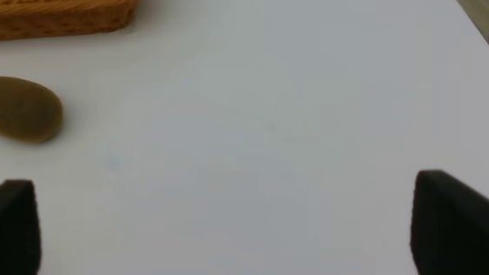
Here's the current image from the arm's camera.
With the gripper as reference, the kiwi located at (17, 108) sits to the left.
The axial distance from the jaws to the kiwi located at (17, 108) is 0.29 m.
